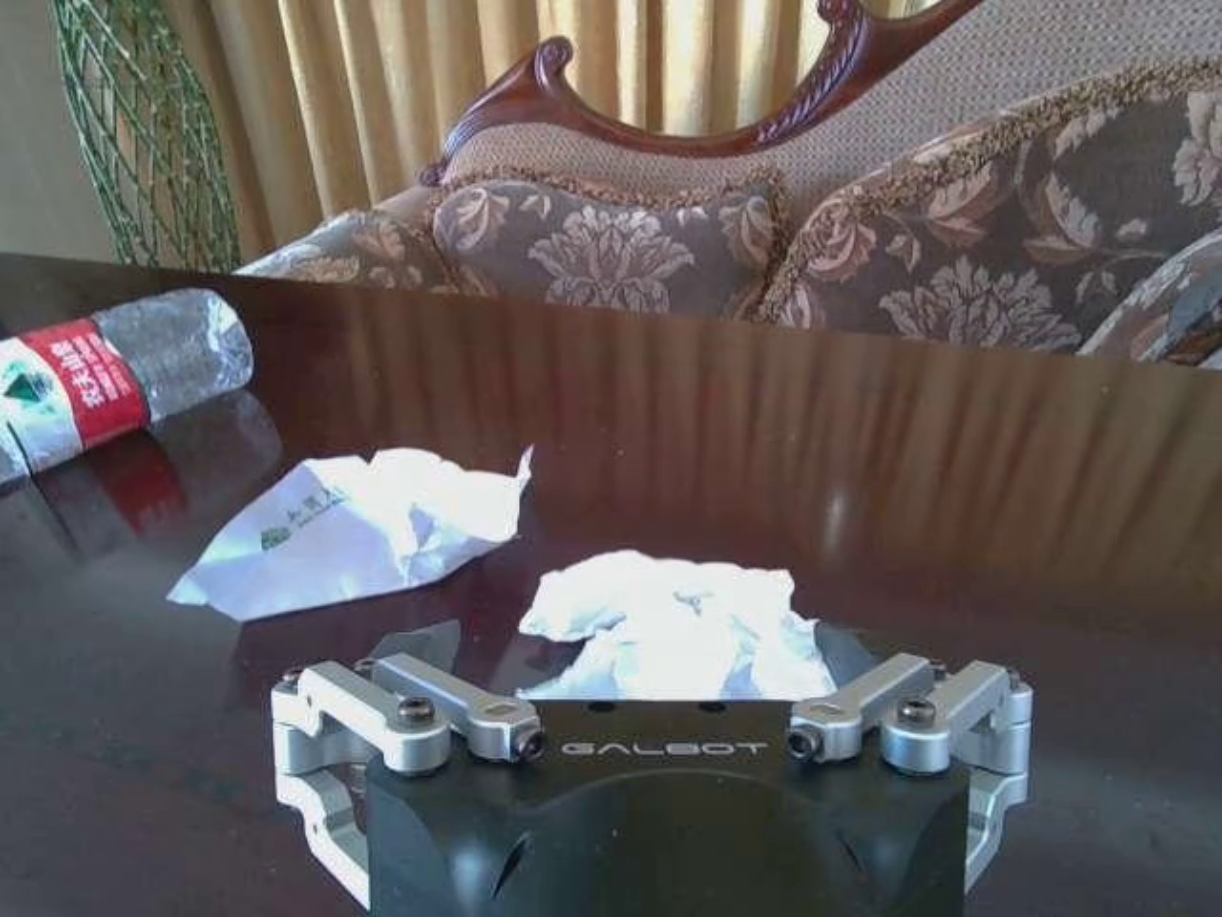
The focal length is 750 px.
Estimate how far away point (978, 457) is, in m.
0.348
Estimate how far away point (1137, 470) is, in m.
0.335
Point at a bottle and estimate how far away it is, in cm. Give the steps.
Pixel: (86, 381)
Edge pixels: (90, 317), (130, 428)
Apparent size = √((130 − 90)² + (428 − 317)²) = 118 px
Physical size ≈ 5.8 cm
Depth = focal length × physical size / apparent size = 750 × 5.8 / 118 = 36.9 cm
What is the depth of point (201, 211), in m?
1.899
